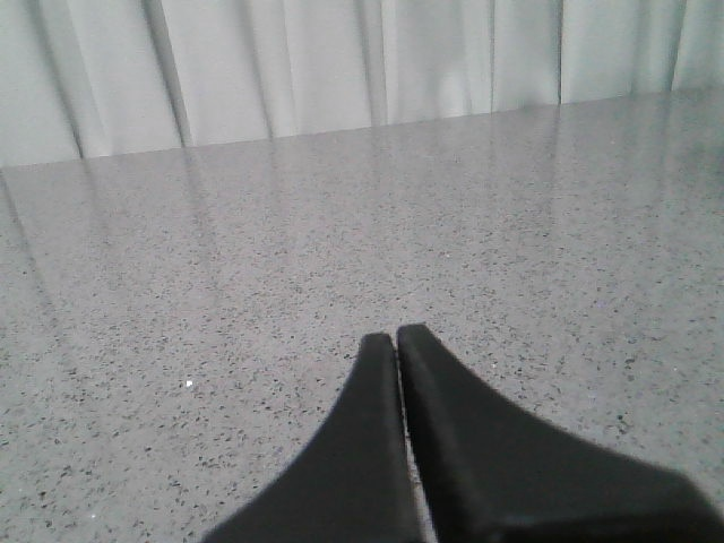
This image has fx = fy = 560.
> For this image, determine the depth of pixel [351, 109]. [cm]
Roughly 72.1 cm.
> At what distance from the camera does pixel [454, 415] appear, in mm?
Somewhere near 76 mm.
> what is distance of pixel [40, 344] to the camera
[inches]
Somewhere near 12.8 in.
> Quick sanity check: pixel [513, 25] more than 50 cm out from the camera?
yes
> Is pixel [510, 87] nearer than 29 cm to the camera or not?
no
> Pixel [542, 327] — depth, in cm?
Roughly 28.8 cm from the viewpoint.
